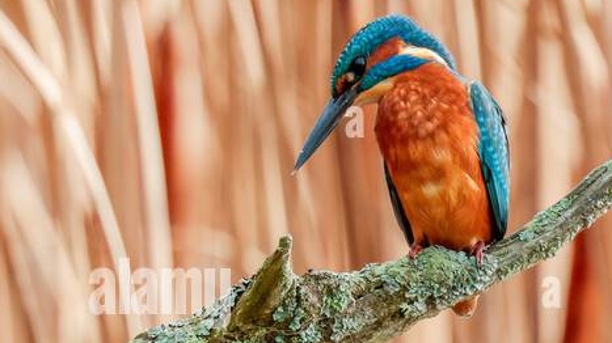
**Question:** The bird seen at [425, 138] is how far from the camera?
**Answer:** 91.6 cm.

